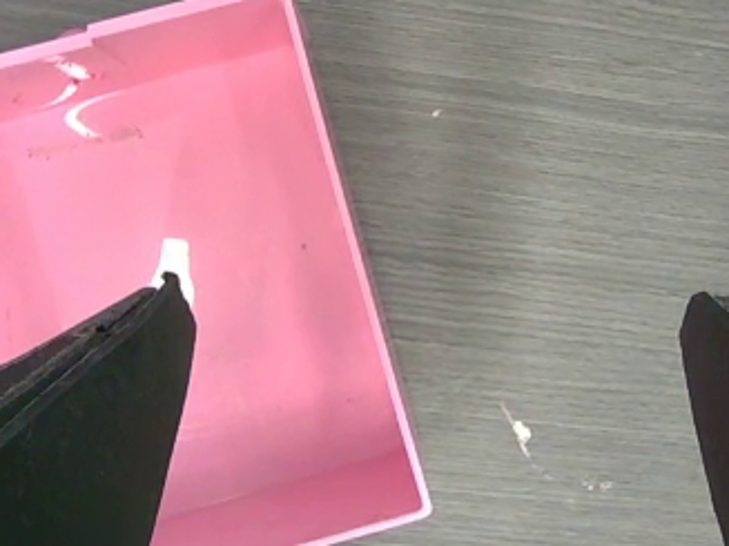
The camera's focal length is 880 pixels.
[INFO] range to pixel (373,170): 33 cm
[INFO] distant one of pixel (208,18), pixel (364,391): Pixel (364,391)
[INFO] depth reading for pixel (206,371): 34 cm
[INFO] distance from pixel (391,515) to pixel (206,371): 10 cm
